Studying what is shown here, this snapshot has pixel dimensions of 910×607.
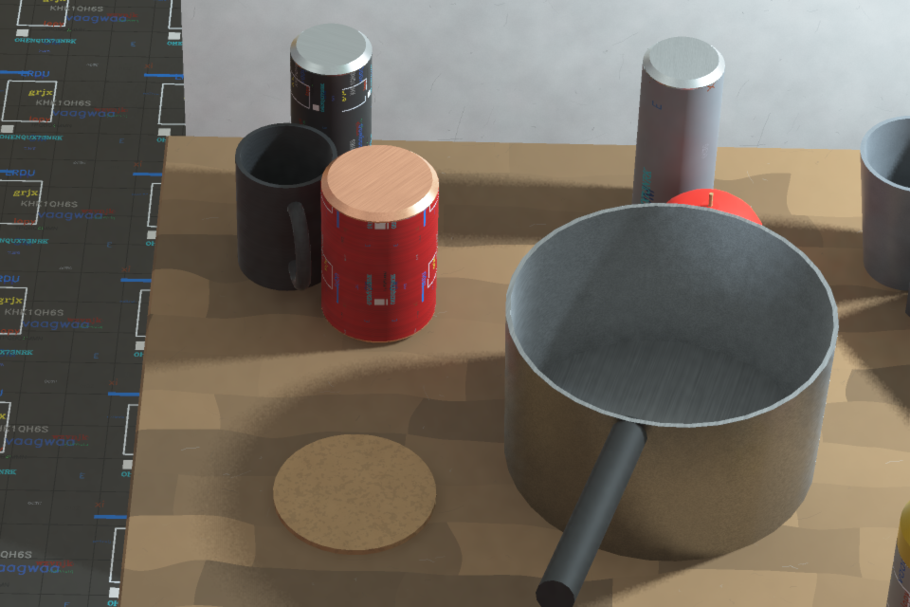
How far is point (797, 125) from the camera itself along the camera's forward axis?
2691mm

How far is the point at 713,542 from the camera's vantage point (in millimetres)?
2047

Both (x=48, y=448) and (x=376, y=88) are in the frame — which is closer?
(x=376, y=88)

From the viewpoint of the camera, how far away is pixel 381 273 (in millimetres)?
2144

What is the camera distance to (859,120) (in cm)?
268.8

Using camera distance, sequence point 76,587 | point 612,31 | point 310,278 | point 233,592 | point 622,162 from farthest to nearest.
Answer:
1. point 76,587
2. point 612,31
3. point 622,162
4. point 310,278
5. point 233,592

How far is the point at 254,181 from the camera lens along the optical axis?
2.170 m

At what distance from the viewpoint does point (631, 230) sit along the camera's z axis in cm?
212.9

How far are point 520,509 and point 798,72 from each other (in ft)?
2.259

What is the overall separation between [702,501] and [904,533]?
14.6 cm

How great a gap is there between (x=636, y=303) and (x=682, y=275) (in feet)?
0.122

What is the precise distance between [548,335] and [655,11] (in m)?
0.537

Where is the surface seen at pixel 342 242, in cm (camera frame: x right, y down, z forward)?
(-7.0, -3.8, 213.7)

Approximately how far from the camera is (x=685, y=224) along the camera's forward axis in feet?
6.979

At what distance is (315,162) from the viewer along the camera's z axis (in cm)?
222.5

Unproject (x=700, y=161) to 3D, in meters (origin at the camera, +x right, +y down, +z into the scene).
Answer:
(0.160, -0.092, 2.228)

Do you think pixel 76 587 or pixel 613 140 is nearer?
pixel 613 140

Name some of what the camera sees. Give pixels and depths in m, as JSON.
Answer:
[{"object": "can", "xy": [379, 243], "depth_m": 2.127}, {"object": "mug", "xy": [281, 204], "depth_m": 2.175}]
